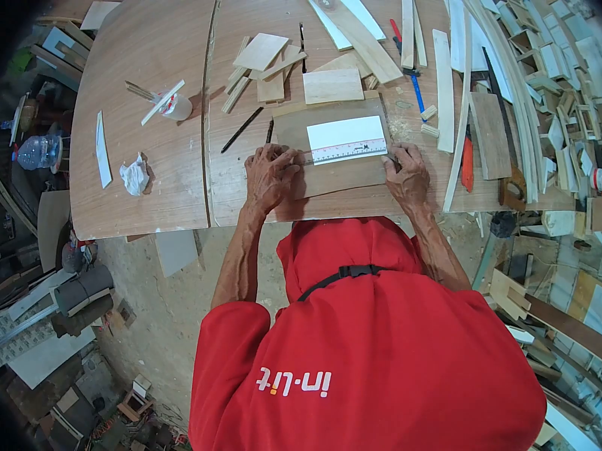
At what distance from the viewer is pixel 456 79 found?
0.392 meters

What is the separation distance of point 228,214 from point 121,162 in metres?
0.439

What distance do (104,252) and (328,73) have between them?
2.260m

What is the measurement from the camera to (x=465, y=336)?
0.189 metres

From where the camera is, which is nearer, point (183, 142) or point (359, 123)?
point (359, 123)

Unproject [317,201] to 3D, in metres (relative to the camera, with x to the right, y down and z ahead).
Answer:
(0.036, -0.053, 0.501)

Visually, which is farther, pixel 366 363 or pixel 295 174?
pixel 295 174

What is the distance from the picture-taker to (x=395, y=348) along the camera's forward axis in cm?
17.6

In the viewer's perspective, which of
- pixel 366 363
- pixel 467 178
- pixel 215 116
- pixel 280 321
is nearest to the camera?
pixel 366 363

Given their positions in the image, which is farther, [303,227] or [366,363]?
[303,227]

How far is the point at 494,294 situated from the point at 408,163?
61.81 inches

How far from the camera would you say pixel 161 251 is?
145.7 cm

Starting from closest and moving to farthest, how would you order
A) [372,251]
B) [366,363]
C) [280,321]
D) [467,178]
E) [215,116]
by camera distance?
[366,363]
[280,321]
[372,251]
[467,178]
[215,116]

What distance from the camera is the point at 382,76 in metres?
0.403

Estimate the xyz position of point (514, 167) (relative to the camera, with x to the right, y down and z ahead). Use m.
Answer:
(0.549, -0.160, 0.395)

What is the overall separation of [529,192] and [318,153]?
603 mm

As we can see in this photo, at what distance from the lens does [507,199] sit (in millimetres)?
417

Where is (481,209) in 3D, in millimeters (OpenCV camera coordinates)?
(456, -47, 455)

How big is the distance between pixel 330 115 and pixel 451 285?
404 mm

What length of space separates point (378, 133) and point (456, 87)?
270 millimetres

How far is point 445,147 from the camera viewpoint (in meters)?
0.435

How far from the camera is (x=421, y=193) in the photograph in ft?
1.268

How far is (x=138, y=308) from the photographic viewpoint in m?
1.585
